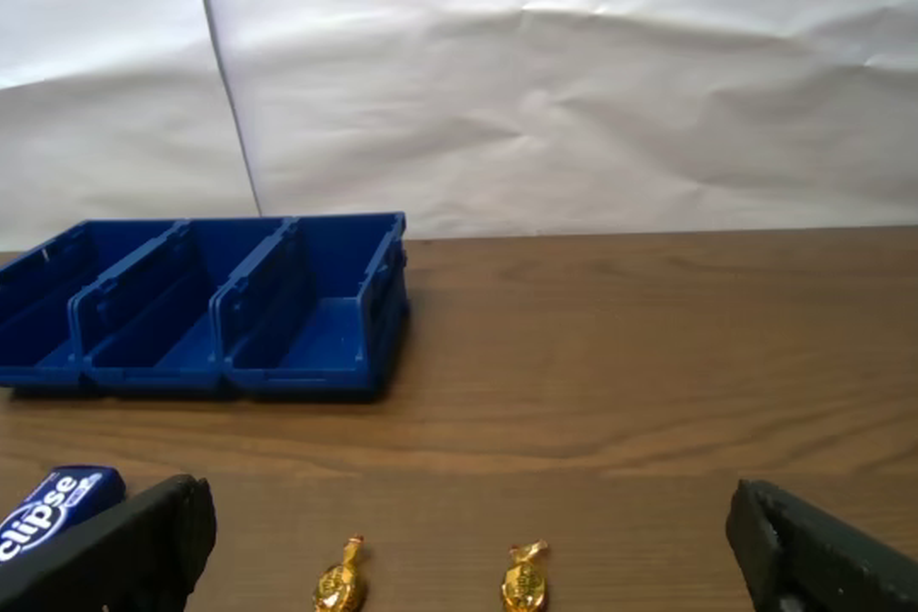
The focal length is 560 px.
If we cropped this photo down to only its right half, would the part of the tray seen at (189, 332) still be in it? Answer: No
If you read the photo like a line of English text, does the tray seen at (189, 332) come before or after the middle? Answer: Before
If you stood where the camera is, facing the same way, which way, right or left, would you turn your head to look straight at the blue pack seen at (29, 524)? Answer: Left
